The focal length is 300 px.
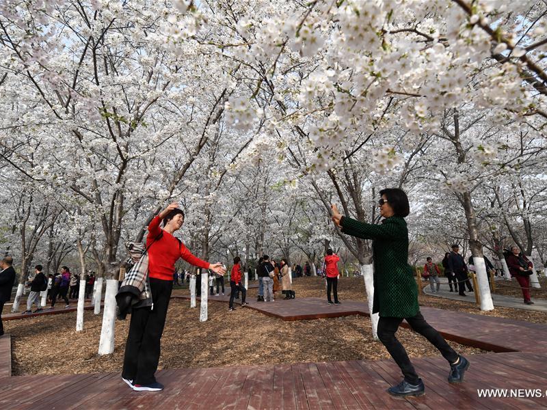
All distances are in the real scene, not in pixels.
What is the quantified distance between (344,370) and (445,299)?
9.93 metres

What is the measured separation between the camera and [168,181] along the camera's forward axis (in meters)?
11.3

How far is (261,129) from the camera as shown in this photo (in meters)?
8.91

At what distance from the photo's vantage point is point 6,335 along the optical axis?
8.30 meters

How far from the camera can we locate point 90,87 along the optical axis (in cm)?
632

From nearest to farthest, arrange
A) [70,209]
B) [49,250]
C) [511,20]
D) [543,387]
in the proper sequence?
[543,387] < [511,20] < [70,209] < [49,250]

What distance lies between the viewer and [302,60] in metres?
6.45

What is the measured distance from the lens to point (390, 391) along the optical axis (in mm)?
2912

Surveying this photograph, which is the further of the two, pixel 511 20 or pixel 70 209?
pixel 70 209

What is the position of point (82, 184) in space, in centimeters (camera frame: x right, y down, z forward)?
(-531, -58, 831)

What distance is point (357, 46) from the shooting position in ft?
7.90

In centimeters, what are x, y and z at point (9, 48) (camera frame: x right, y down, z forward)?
(-448, -267, 509)

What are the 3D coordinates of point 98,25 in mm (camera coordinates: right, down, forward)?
(-3641, -3730, 6202)

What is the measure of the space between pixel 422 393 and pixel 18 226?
21.1 m

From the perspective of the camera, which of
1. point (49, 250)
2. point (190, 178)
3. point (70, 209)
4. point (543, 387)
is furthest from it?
point (49, 250)

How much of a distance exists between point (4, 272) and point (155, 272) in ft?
21.4

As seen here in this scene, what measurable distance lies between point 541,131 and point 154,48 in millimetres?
8167

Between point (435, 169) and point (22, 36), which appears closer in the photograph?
point (22, 36)

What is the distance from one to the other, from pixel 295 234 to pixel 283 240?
2010mm

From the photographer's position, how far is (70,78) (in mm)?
7008

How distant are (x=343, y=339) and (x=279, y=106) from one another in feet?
16.4

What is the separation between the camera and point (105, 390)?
139 inches

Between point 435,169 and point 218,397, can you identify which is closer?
point 218,397
